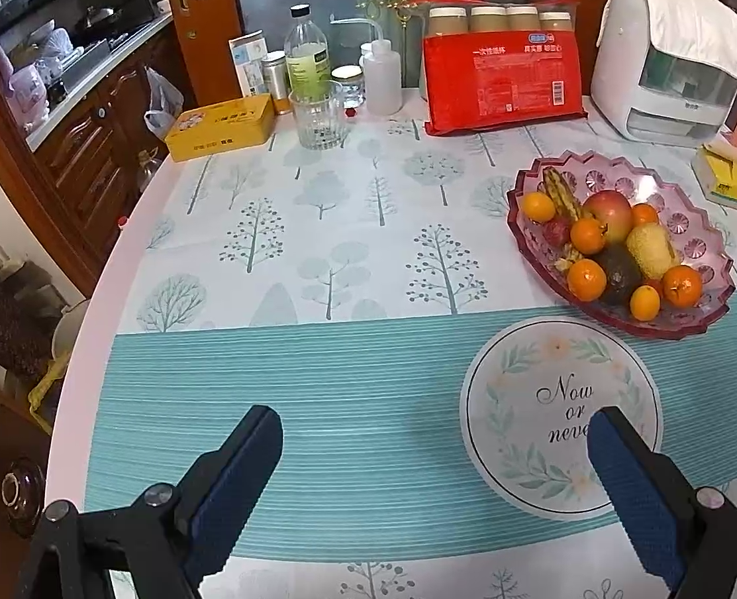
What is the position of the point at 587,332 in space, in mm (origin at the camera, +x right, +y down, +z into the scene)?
(223, 34, 374)

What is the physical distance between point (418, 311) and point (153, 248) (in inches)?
14.91

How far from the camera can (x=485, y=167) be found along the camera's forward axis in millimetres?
538

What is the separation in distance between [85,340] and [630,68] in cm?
88.3

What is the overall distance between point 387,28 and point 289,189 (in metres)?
0.39

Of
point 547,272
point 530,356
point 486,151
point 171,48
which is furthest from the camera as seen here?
point 171,48

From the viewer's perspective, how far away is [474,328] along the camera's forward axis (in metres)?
0.39

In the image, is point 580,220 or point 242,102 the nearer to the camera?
point 580,220

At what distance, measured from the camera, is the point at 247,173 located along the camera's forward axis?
582mm

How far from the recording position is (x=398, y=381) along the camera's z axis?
37.0 centimetres

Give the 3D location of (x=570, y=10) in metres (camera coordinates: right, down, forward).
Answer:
(0.314, -0.488, 0.490)

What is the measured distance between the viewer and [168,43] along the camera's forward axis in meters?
1.61

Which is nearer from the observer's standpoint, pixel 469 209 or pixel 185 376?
pixel 185 376

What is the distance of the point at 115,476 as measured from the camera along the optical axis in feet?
1.10

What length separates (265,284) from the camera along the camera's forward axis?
452 mm

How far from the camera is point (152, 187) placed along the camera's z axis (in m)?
0.60

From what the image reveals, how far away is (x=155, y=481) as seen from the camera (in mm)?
331

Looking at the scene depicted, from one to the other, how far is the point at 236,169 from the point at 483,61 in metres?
0.41

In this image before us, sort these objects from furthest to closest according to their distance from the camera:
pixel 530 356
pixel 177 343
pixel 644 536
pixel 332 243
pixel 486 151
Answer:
1. pixel 486 151
2. pixel 332 243
3. pixel 177 343
4. pixel 530 356
5. pixel 644 536

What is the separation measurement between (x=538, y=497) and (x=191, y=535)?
30.8 cm

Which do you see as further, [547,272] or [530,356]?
[530,356]

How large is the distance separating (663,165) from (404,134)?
443 millimetres

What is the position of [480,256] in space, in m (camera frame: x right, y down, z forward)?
(0.125, -0.049, 0.444)
